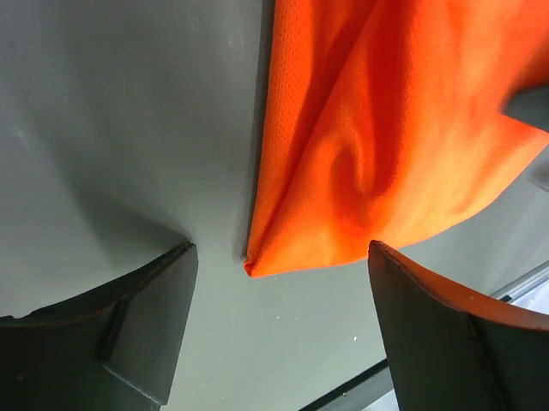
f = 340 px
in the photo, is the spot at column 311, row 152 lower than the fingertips No
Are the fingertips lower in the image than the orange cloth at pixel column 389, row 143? Yes
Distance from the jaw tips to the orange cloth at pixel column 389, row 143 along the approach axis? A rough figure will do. Around 3cm
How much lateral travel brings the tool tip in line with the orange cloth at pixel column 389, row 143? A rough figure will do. Right: 5cm
